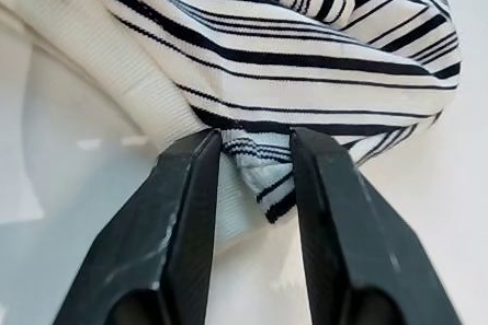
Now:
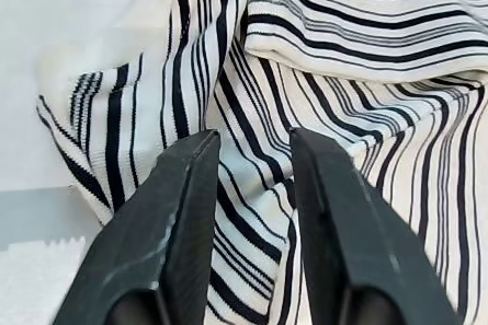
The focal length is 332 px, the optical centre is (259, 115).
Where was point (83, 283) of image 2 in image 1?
on the gripper
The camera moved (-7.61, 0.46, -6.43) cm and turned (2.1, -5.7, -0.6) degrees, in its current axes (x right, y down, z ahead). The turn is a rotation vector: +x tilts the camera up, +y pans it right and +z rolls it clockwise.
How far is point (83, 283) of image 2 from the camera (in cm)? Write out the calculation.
Same point in image 1: it moves with the camera, so can't triangulate
Depth ≈ 5.6 cm
